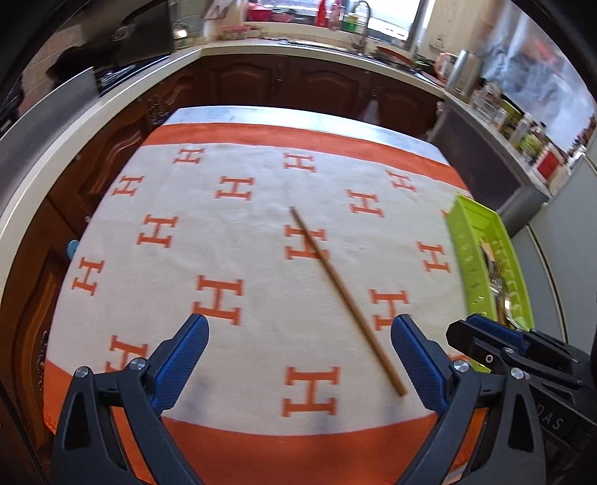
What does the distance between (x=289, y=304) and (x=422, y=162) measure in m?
0.41

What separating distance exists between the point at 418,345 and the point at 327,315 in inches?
5.07

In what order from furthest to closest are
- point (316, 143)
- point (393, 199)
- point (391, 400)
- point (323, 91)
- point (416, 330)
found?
1. point (323, 91)
2. point (316, 143)
3. point (393, 199)
4. point (391, 400)
5. point (416, 330)

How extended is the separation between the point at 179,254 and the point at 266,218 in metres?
0.11

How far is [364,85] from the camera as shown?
75.4 cm

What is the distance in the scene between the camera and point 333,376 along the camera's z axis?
178 mm

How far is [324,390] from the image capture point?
0.17 meters

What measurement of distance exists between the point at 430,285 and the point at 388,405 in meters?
0.15

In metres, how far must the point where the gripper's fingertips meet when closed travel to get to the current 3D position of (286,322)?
0.08

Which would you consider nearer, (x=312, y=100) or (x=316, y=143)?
(x=316, y=143)

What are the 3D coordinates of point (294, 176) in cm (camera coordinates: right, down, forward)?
(-0.3, -10.6, 30.7)

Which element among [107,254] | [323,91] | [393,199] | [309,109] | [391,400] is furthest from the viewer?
[309,109]

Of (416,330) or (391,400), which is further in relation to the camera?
(391,400)

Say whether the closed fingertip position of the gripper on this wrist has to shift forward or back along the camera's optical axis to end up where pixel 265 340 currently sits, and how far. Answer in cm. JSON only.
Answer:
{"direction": "forward", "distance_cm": 5.8}

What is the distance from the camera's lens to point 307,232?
0.25m

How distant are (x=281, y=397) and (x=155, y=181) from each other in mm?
311

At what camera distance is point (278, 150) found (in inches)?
13.34

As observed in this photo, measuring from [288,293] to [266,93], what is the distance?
3.008ft

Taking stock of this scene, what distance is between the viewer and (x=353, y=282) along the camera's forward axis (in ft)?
0.76

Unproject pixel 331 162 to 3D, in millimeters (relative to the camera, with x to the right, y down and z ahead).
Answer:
(54, -144, 340)

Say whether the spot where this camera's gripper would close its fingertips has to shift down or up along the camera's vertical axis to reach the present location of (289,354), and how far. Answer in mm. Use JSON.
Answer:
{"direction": "down", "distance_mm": 53}

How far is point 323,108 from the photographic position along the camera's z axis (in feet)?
2.82

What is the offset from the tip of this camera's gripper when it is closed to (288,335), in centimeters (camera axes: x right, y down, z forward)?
(-0.7, 3.8, 6.4)

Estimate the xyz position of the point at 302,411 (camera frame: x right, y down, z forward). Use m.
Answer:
(0.004, 0.132, 0.158)

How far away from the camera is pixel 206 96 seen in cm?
76.6

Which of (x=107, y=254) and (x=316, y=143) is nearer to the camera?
(x=107, y=254)

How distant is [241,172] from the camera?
298 mm
